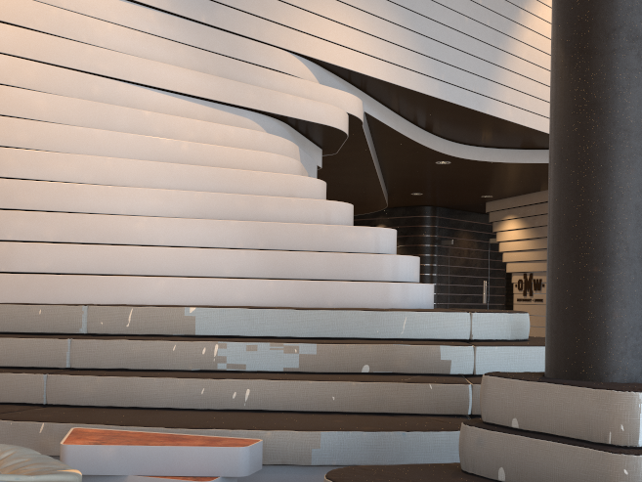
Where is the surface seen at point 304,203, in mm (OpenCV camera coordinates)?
(-108, -239, 5639)

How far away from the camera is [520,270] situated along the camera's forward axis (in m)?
14.5

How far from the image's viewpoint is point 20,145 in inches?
198

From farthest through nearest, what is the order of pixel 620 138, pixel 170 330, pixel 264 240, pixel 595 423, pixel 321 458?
1. pixel 264 240
2. pixel 170 330
3. pixel 321 458
4. pixel 620 138
5. pixel 595 423

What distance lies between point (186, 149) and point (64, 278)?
1.25 m

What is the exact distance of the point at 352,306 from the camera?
5.25 metres

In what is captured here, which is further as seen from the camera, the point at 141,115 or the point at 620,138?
the point at 141,115

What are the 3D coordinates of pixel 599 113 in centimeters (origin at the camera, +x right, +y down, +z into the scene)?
(94, -43, 293)

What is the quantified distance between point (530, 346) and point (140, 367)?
216 centimetres

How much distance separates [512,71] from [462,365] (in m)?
5.45

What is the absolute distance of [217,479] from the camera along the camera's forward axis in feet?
11.1

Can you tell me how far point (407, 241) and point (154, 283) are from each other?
11.6m

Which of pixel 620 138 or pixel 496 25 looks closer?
pixel 620 138

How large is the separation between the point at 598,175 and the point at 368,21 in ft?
16.2

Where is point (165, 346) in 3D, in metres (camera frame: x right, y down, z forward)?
(-0.84, 0.57, 4.64)

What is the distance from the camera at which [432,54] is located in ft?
27.0

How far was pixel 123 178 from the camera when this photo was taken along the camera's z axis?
5.28 meters

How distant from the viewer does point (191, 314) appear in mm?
4837

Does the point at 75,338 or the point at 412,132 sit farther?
the point at 412,132

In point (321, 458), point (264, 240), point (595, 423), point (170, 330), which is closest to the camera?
point (595, 423)

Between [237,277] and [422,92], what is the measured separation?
11.8 ft

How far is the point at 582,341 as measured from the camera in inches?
114

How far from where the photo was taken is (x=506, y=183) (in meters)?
12.9
